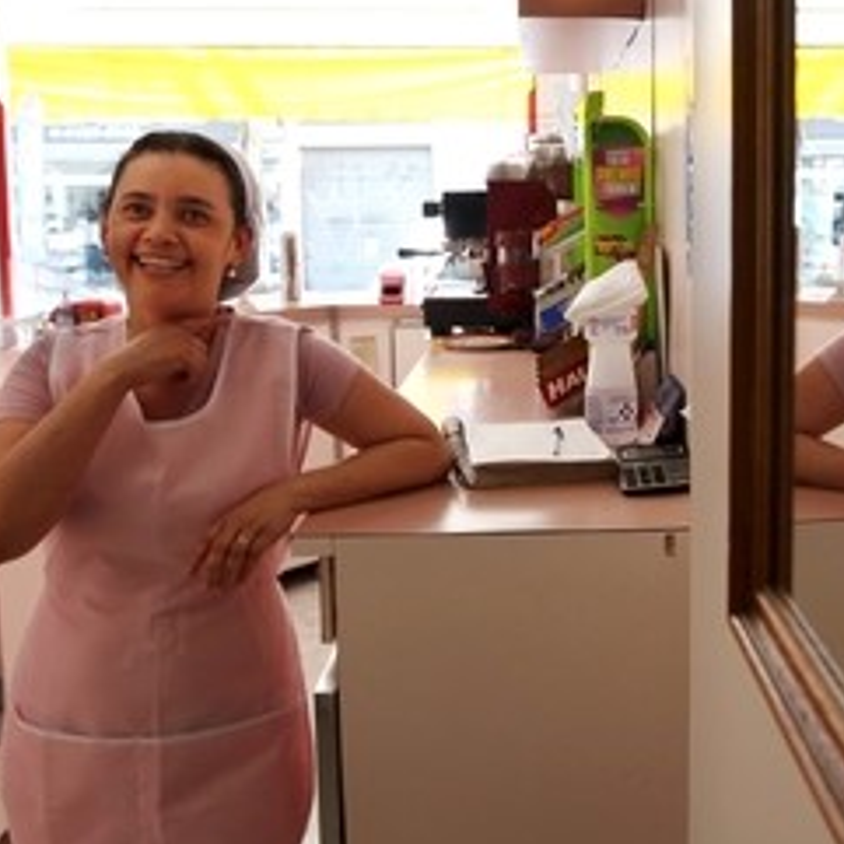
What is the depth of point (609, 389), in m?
2.10
